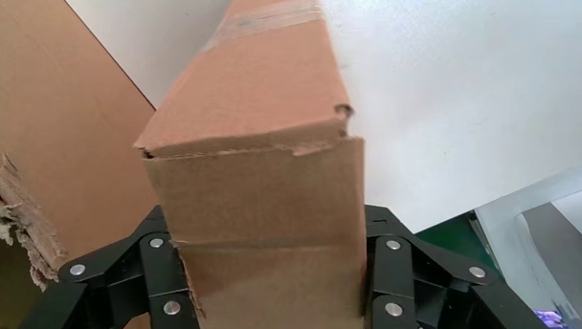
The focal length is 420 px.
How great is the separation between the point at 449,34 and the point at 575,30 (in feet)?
0.284

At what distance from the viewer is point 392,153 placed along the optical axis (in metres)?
0.366

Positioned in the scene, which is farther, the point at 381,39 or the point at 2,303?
the point at 2,303

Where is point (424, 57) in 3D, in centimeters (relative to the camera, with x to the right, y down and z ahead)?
(9.5, -7.7, 31.6)

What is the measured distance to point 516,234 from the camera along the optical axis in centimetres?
78.7

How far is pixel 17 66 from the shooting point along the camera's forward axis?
21.2 cm

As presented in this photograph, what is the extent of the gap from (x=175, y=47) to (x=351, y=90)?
0.442 ft

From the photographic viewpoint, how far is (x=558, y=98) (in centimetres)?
34.5

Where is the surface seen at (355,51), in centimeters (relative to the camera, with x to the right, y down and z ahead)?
(4.5, -8.1, 30.8)

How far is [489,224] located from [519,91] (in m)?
0.496

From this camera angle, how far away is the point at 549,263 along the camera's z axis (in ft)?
2.347

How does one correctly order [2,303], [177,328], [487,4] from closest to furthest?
[177,328] < [487,4] < [2,303]

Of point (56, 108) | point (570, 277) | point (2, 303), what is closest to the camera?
point (56, 108)

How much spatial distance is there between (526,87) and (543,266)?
20.39 inches

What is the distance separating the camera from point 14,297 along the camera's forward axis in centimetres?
44.6

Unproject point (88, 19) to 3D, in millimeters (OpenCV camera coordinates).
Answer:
(-140, -101, 278)

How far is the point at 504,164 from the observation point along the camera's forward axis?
1.243ft

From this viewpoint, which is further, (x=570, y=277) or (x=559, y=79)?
(x=570, y=277)

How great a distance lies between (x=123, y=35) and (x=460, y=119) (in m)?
0.267

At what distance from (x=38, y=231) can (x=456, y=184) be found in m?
0.336

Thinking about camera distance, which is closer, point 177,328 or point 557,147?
point 177,328

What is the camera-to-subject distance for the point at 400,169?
1.236 ft

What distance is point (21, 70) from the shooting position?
0.702 feet
